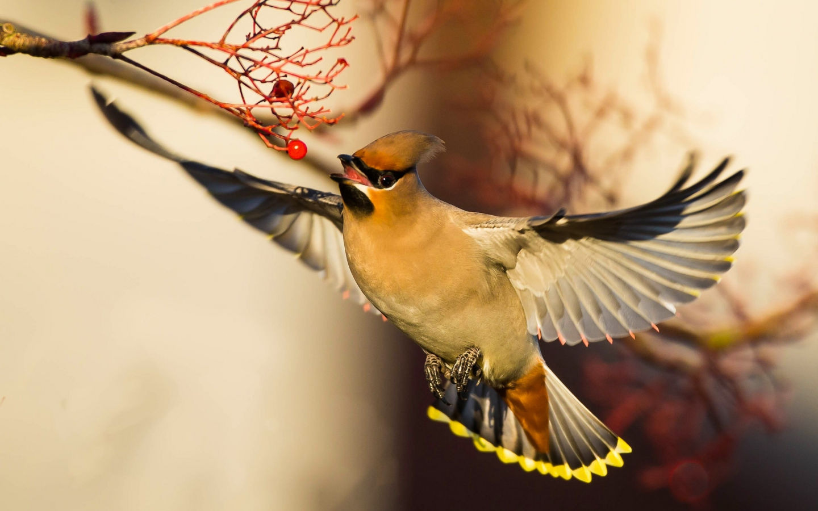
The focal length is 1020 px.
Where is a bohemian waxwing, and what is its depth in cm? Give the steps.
Location: (490, 282)
Endpoints: (97, 100), (671, 317)
Span in the image = sqrt((671 - 97)^2 + (317 - 100)^2) = 614 px
True span ≈ 27.5 cm
Distance = focal length * true span / span in the image = 1020 * 27.5 / 614 = 45.7 cm
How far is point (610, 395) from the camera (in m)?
0.685
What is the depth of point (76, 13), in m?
0.604
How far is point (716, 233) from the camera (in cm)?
41.1
